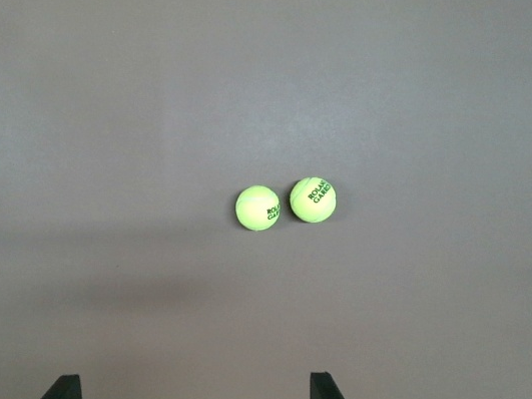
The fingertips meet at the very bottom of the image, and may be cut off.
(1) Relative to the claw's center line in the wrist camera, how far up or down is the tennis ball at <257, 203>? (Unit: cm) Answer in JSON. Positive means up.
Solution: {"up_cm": 6.5}
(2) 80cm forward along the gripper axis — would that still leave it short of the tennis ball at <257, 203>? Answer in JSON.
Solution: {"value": false}
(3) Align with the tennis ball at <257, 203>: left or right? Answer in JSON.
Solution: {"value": "right"}
